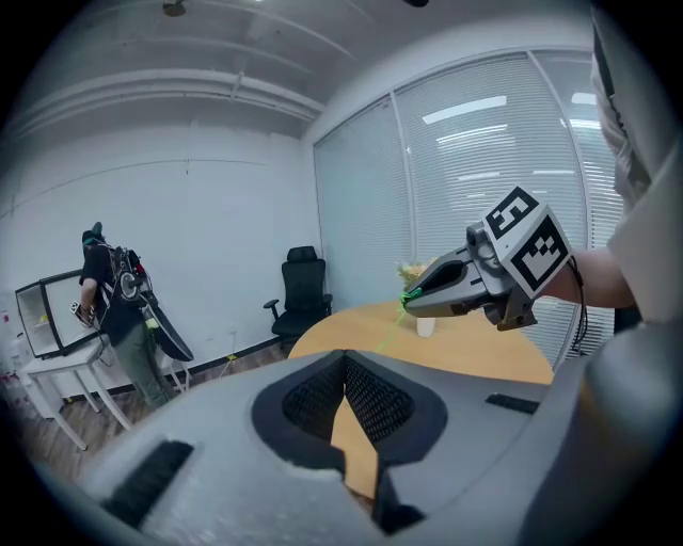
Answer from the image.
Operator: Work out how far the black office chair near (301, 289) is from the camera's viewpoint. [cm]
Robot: Its depth is about 177.8 cm.
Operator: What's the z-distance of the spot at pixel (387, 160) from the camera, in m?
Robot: The spot at pixel (387, 160) sits about 1.100 m away.
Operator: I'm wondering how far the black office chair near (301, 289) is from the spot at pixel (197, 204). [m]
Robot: Approximately 1.400 m.
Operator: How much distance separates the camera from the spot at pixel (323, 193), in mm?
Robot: Looks like 1695 mm.
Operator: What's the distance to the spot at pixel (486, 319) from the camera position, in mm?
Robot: Maybe 635 mm.
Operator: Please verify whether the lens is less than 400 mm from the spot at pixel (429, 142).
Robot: no
